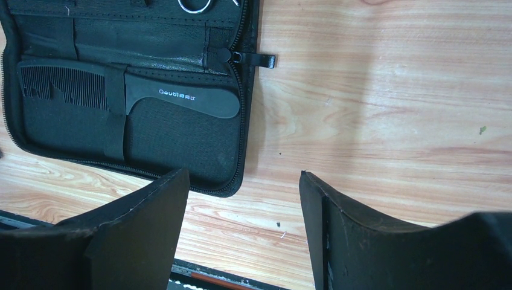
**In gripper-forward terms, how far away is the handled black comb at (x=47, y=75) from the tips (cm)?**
10.1 centimeters

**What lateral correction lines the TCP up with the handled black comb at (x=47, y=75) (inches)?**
Left 6.7 inches

